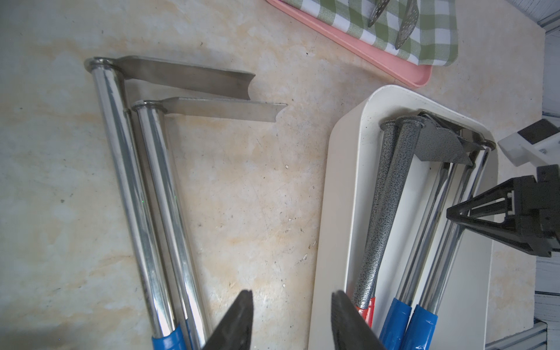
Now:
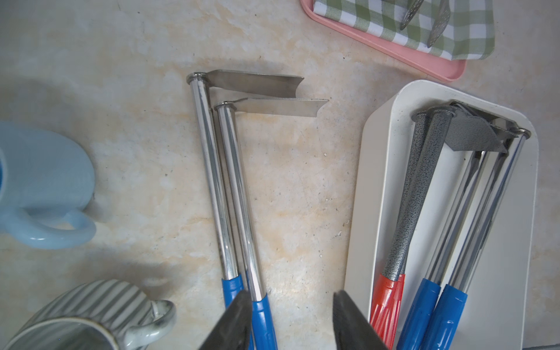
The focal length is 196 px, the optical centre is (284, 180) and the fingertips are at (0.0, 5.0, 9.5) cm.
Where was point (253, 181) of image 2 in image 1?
[195, 202]
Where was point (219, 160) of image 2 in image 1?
[143, 177]
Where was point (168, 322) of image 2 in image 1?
out of view
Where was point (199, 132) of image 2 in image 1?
[109, 141]
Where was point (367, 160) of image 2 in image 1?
[334, 175]
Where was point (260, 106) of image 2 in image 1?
[202, 108]
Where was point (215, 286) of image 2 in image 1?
[145, 343]
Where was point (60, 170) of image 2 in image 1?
out of view
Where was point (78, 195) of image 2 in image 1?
out of view
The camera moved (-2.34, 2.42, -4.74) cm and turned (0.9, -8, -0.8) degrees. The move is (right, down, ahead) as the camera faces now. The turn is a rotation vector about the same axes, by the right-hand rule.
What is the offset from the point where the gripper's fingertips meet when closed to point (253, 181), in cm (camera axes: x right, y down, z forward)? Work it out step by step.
Match in image 1: (195, 202)
Lens distortion: small
Corrected for the turn = (195, 202) rotated by (-0.9, 8, 0.8) degrees = (226, 203)
Shift in x = 226 - 253 = -27 px
Pixels from centre = 226 - 284 = -58 px
Depth = (focal length * move right - pixels from centre * move ahead) / shift = (196 * (-2.34) - (-58) * (-4.74)) / (-27) = (-458.64 - 274.92) / (-27) = -733.56 / (-27) = 27.2 cm
Right of the camera = (x - centre x) * depth / focal length = (253 - 284) * 27.2 / 196 = -4.3 cm
Down from the camera = (y - centre y) * depth / focal length = (181 - 180) * 27.2 / 196 = 0.1 cm
Offset = (right, down, depth) - fingertips = (-4.3, 0.1, 27.2) - (0.0, 5.0, 9.5) = (-4.3, -4.9, 17.7) cm
Between the fingers? no
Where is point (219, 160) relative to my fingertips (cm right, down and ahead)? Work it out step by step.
Match in image 1: (143, 177)
Lens distortion: small
Corrected for the turn = (143, 177) rotated by (-0.9, 8, 0.8) degrees = (181, 179)
Shift in x = 181 - 219 = -38 px
Pixels from centre = 181 - 284 = -103 px
Depth = (focal length * move right - pixels from centre * move ahead) / shift = (196 * (-2.34) - (-103) * (-4.74)) / (-38) = (-458.64 - 488.22) / (-38) = -946.86 / (-38) = 24.9 cm
Right of the camera ≈ -8.2 cm
Down from the camera ≈ -2.4 cm
Offset = (right, down, depth) - fingertips = (-8.2, -2.4, 24.9) - (0.0, 5.0, 9.5) = (-8.2, -7.4, 15.4) cm
Between the fingers? no
